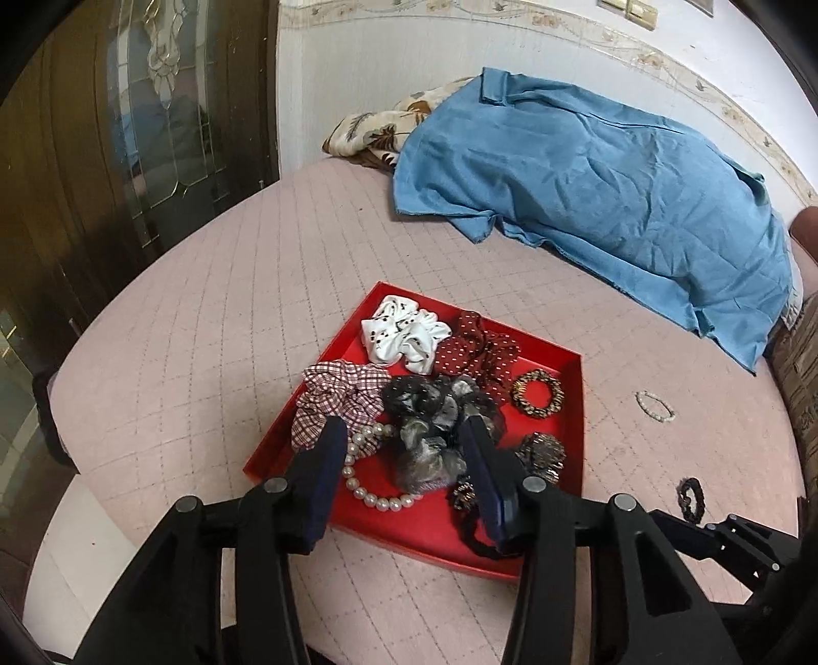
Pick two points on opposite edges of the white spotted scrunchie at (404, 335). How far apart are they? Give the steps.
Physical size ≈ 6.7 cm
Edge pixels: (368, 319), (434, 353)
Size in the image = √((434 - 368)² + (353 - 319)²) = 74 px
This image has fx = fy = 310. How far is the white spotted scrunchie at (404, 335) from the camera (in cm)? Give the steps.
Depth = focal length · physical size / size in the image = 310 · 6.7 / 74 = 28.1 cm
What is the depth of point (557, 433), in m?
0.269
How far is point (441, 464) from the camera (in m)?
0.207
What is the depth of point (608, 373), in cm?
33.7
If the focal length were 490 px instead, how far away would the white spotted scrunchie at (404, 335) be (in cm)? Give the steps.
Depth = focal length · physical size / size in the image = 490 · 6.7 / 74 = 44.4 cm
